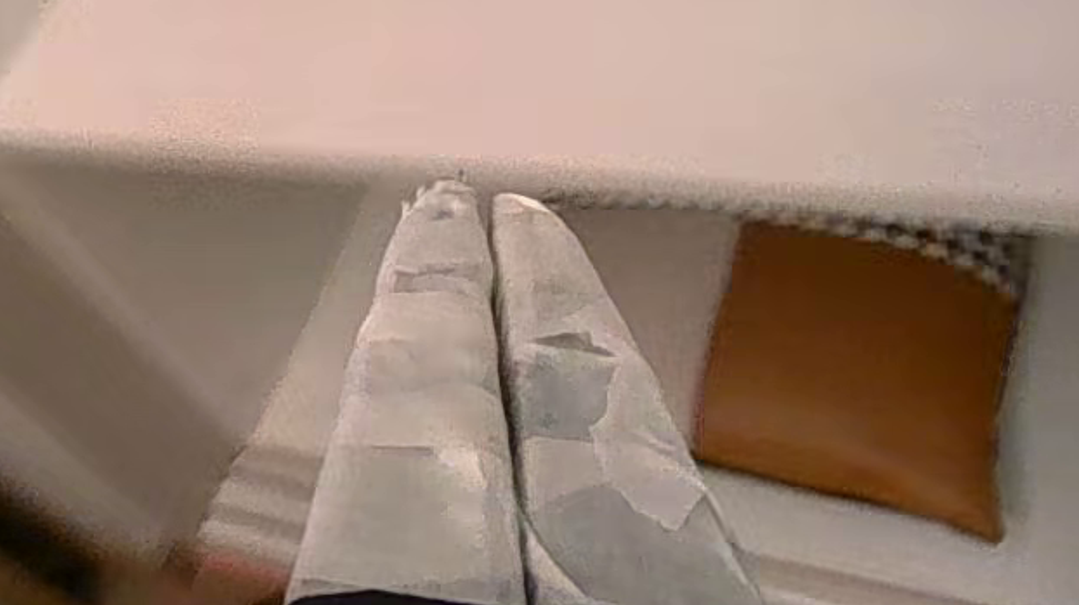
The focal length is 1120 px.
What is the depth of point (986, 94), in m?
0.469
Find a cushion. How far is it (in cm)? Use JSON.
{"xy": [868, 311], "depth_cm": 82.5}
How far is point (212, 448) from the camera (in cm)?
106.0
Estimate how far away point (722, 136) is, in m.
0.505
